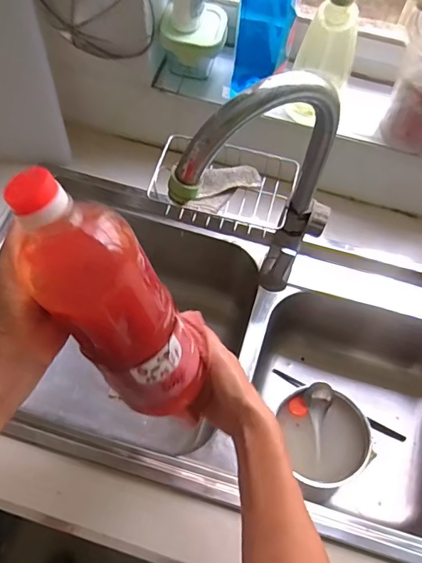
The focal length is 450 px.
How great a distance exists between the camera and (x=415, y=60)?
59.7cm

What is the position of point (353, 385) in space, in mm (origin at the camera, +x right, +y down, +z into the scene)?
(261, 193, 823)

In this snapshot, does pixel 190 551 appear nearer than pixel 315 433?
Yes

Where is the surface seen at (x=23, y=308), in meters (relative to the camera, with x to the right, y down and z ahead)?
(-0.133, 0.020, 0.322)

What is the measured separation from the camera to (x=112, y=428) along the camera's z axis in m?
0.75

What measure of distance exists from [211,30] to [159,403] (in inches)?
21.35

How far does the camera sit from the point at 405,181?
2.457ft

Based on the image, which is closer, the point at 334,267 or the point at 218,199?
the point at 218,199

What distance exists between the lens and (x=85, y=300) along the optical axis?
30.9cm

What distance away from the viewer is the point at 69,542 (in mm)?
1151

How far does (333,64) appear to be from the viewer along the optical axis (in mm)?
653

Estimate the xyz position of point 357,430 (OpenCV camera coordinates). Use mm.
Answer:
(232, 238, 698)

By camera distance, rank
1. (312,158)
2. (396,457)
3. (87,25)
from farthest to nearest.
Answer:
1. (396,457)
2. (87,25)
3. (312,158)

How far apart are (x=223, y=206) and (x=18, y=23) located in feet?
1.20

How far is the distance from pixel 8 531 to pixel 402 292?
3.555 feet

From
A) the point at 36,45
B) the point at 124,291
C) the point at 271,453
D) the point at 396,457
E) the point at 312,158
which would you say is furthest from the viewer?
the point at 396,457

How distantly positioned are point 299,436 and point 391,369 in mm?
220

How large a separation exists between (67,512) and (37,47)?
0.61 metres

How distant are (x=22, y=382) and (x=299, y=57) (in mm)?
559

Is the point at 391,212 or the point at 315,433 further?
the point at 391,212

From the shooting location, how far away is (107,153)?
2.606ft

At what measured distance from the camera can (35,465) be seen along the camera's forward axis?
1.739ft

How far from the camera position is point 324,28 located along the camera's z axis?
622mm
